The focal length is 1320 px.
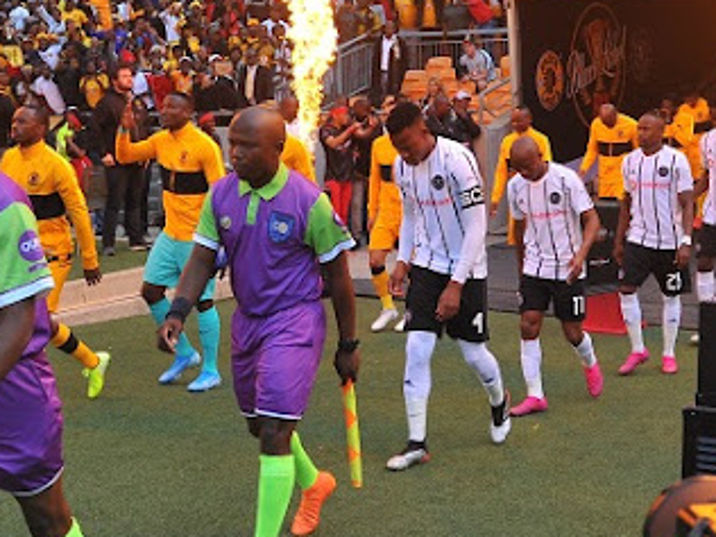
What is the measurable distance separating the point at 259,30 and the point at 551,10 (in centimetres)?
649

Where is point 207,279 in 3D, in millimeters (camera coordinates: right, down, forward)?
(-642, 48, 5688)

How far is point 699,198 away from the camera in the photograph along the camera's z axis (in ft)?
44.4

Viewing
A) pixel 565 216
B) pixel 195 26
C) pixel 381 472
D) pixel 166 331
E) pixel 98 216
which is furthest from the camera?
pixel 195 26

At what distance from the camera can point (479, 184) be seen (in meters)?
7.11

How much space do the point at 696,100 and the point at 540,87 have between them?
1974mm

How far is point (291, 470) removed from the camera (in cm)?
530

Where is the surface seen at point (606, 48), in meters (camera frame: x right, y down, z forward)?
(3.50, -3.10, 18.35)

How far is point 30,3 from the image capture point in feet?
95.1

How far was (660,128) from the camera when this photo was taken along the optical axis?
9.27m

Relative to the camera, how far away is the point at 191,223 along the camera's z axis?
9310mm

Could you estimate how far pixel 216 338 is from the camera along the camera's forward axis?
29.8ft

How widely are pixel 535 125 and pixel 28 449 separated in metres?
13.4

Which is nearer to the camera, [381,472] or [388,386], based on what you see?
[381,472]

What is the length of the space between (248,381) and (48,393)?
135 cm

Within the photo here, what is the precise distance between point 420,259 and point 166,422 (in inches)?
79.0

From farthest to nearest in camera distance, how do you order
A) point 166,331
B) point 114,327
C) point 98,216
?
point 98,216, point 114,327, point 166,331

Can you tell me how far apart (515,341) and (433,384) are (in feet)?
4.97

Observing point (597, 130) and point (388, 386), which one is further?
point (597, 130)

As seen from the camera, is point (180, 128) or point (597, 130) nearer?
point (180, 128)

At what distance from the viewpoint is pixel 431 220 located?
7.12 metres

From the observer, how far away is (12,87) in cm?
2208

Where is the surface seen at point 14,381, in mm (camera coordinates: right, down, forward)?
(-1061, 350, 4161)
